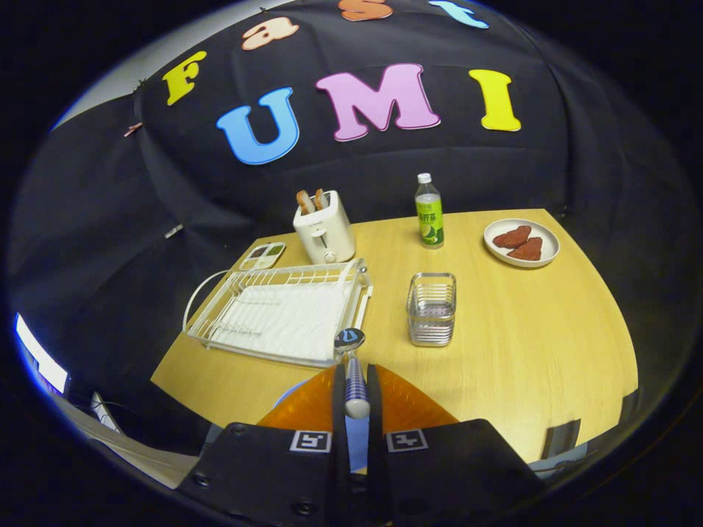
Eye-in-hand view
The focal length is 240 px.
distance from camera to the spot at pixel column 382, row 192?
Roughly 80.1 cm.
What distance separates the cream toaster near column 324, row 230 from the spot at pixel column 449, row 101?
Roughly 63.0 cm.
Is the distance from the camera to the white round plate near column 521, row 242 greater than the distance to the orange translucent plate near column 408, row 406? (Y/N)
Y.
